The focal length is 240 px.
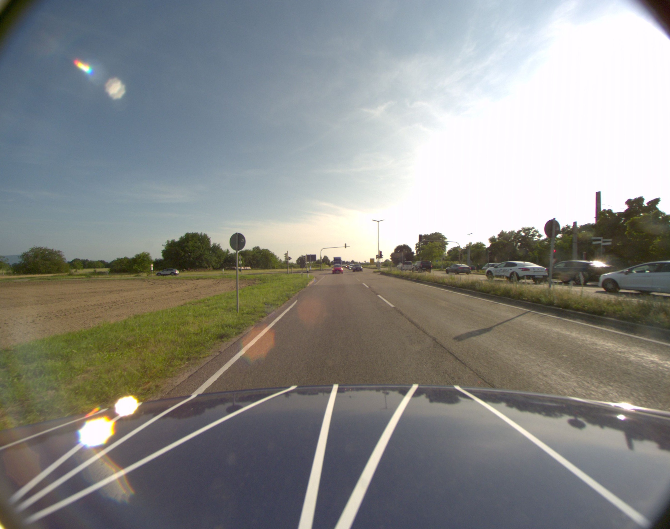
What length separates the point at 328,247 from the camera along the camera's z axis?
2253 inches

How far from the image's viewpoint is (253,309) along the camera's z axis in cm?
876

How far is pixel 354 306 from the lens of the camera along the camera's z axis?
29.4 ft

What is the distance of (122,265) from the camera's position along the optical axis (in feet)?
251

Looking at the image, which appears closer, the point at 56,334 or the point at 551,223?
the point at 551,223

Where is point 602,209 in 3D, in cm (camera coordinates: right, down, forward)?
(2927, -636, 2588)

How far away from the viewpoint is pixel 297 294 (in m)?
12.8

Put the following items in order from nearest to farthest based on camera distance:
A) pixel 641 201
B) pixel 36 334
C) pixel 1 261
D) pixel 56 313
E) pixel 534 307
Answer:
pixel 534 307 → pixel 36 334 → pixel 56 313 → pixel 641 201 → pixel 1 261

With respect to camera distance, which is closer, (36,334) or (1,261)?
(36,334)

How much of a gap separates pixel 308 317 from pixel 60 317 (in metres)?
11.2

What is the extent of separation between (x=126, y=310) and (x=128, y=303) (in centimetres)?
208

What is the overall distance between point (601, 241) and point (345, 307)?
2965 centimetres

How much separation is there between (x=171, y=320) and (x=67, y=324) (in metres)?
5.07

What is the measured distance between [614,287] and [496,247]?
74978mm

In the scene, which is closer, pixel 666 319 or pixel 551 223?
pixel 666 319

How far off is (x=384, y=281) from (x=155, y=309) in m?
14.6

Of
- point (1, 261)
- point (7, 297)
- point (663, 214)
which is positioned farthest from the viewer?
point (1, 261)

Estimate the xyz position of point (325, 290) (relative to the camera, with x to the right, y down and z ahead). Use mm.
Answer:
(-658, 1461, 14854)

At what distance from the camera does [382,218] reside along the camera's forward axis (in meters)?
38.0

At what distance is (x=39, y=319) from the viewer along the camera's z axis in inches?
380

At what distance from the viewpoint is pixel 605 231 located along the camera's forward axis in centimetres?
2470

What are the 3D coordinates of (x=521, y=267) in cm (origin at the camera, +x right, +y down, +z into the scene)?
(1263, 6, 1603)

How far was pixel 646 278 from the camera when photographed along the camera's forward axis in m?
9.59
